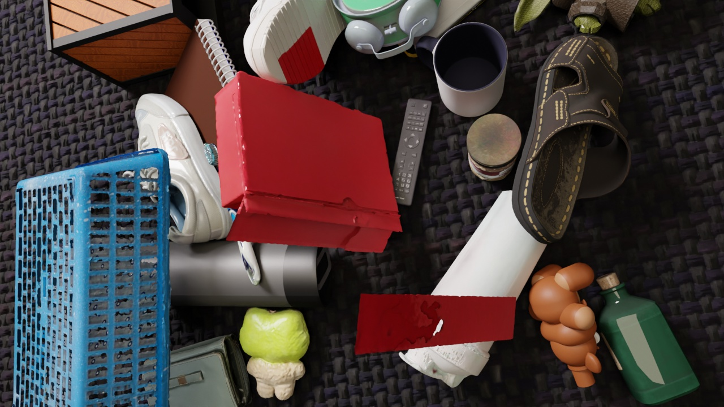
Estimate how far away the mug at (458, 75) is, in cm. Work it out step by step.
Edges: (466, 22), (466, 117)
Physical size across the line of sight ≈ 11.1 cm
Size in pixels = 117 − 22 = 95 px
Focal length ≈ 520 px
Distance = focal length × physical size ÷ size in pixels = 520 × 11.1 ÷ 95 = 60.8 cm
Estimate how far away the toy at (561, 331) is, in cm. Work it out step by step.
Edges: (571, 264), (580, 387)
Physical size across the line of sight ≈ 13.4 cm
Size in pixels = √((580 − 571)² + (387 − 264)²) = 123 px
Distance = focal length × physical size ÷ size in pixels = 520 × 13.4 ÷ 123 = 56.7 cm
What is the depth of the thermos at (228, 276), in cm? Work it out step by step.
Edges: (169, 272), (328, 276)
Physical size across the line of sight ≈ 20.0 cm
Size in pixels = √((328 − 169)² + (276 − 272)²) = 159 px
Distance = focal length × physical size ÷ size in pixels = 520 × 20.0 ÷ 159 = 65.4 cm
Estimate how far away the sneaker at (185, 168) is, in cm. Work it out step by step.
Edges: (153, 94), (205, 242)
Physical size across the line of sight ≈ 20.0 cm
Size in pixels = √((205 − 153)² + (242 − 94)²) = 157 px
Distance = focal length × physical size ÷ size in pixels = 520 × 20.0 ÷ 157 = 66.2 cm
